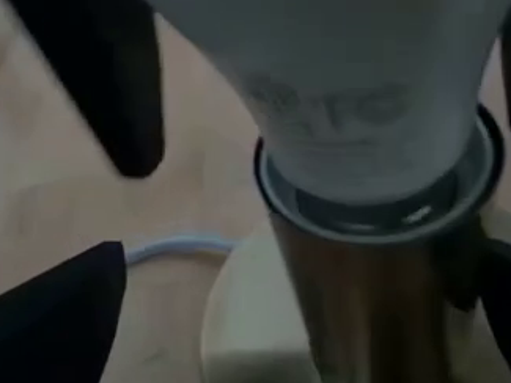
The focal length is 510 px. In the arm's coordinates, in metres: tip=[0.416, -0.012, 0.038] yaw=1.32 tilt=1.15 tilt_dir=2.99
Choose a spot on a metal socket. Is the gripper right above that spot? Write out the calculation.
Metal socket: pixel (363, 297)
Going straight down, the gripper lands at: (297, 258)
Offset right in the picture ~ 0.013 m
Offset up in the picture ~ -0.017 m
Picture right, in the arm's axes = (cos(yaw), sin(yaw)) = (cos(1.32), sin(1.32)) = (0.248, 0.969)
Picture up, in the arm's axes = (-sin(yaw), cos(yaw)) = (-0.969, 0.248)
Move = offset right * picture right + offset up * picture up = 0.013 * (0.248, 0.969) + (-0.017) * (-0.969, 0.248) = (0.020, 0.008) m
New position = tip + move = (0.416, -0.012) + (0.020, 0.008) = (0.436, -0.004) m
Length of the move = sqrt(0.020**2 + 0.008**2) = 0.022 m
Lined up (within 0.02 m)? 0.022 >= 0.02, so no
